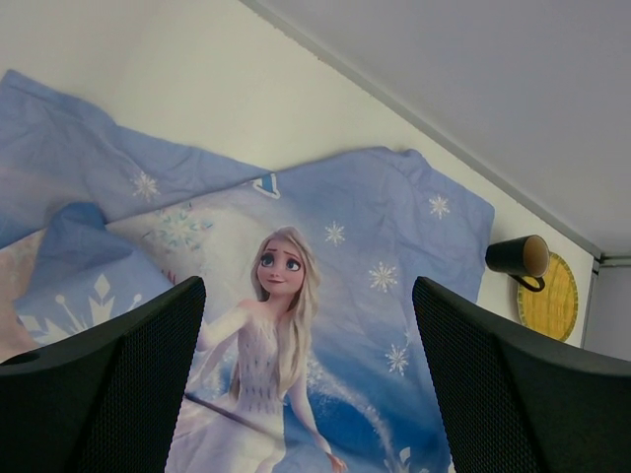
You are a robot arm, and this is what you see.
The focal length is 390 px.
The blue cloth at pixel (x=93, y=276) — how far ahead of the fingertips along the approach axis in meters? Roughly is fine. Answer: 0.10
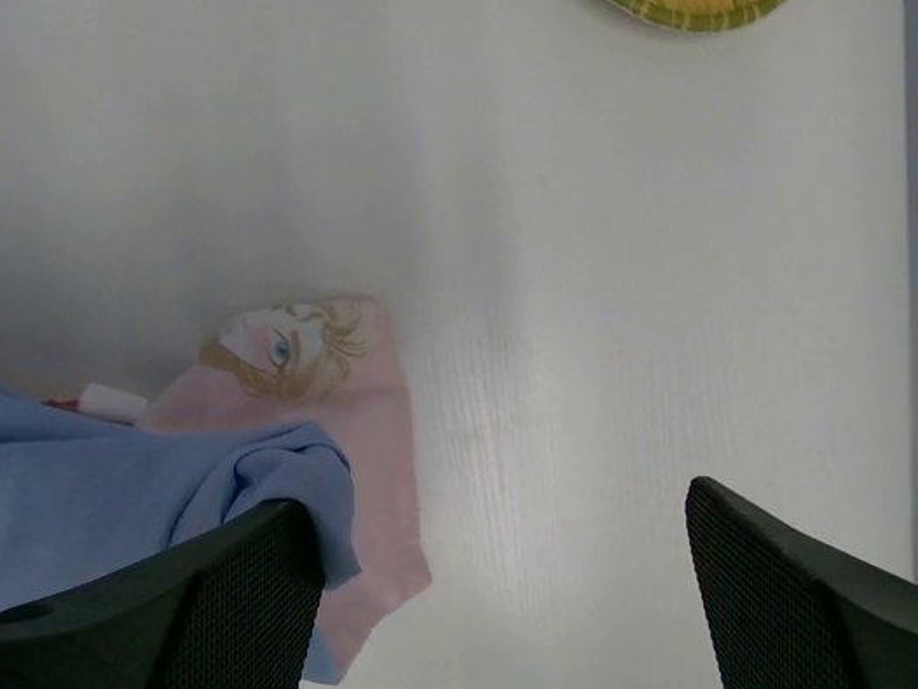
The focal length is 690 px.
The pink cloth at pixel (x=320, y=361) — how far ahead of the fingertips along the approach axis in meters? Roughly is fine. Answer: 0.12
